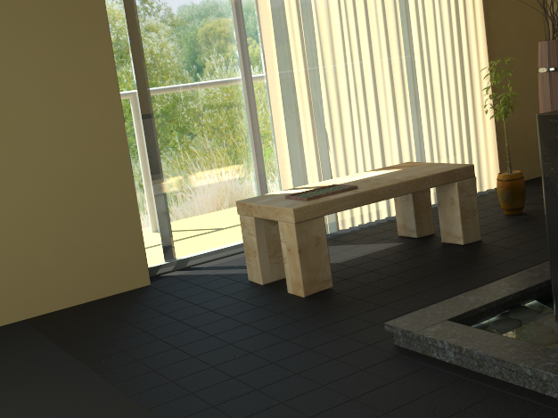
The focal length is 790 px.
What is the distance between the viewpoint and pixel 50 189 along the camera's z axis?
384cm

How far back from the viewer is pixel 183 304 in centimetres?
368

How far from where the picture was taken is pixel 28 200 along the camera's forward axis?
379 centimetres

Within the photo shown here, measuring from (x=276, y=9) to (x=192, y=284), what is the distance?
1580mm

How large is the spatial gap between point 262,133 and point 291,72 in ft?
1.38

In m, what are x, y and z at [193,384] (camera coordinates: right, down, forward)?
(-0.28, 0.58, 2.69)

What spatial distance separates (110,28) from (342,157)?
1.50 meters

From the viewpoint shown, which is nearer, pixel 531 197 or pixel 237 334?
pixel 237 334

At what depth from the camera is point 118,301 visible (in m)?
3.90

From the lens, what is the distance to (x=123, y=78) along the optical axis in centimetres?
415

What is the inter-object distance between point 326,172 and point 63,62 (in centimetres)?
160

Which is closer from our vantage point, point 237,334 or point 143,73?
point 237,334

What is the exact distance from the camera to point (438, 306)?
2857mm

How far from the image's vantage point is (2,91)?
3.69 m

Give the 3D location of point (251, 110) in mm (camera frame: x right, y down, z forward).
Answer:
(-155, -565, 4552)

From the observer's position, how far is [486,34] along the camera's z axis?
527 cm

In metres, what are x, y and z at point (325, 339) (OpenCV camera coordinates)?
(0.17, 0.48, 2.93)

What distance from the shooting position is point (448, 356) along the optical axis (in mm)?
2533

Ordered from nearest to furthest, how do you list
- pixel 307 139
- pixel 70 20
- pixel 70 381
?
1. pixel 70 381
2. pixel 70 20
3. pixel 307 139

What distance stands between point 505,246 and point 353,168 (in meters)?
1.19

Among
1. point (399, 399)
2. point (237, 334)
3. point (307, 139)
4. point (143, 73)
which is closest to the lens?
point (399, 399)

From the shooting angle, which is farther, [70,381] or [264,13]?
[264,13]

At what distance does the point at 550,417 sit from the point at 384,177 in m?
2.01
